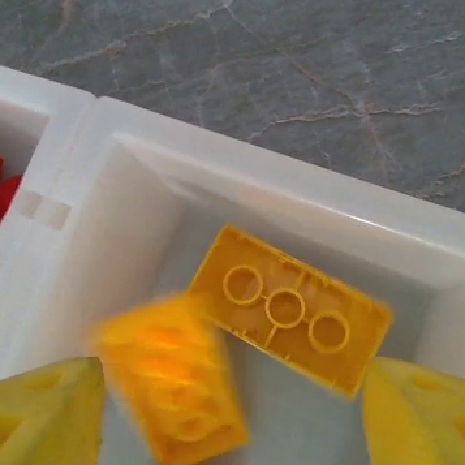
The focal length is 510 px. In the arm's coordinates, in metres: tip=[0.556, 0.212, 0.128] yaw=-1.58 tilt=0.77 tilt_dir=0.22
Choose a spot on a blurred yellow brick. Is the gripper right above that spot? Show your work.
Blurred yellow brick: pixel (172, 383)
Where the gripper would land: (283, 366)
Error right in the picture ≈ -0.033 m
Error up in the picture ≈ -0.005 m
Picture right, in the arm's axes = (cos(yaw), sin(yaw)) = (cos(-1.58), sin(-1.58)) = (-0.009, -1.000)
Picture up, in the arm's axes = (-sin(yaw), cos(yaw)) = (1.000, -0.009)
Move = error right × picture right + error up × picture up = -0.033 × (-0.009, -1.000) + (-0.005) × (1.000, -0.009) = (-0.005, 0.033) m
New position = tip + move = (0.556, 0.212) + (-0.005, 0.033) = (0.551, 0.245) m
Distance to move = √((-0.005)² + 0.033²) = 0.033 m
Lined up (within 0.02 m)? 0.033 ≥ 0.02, so no
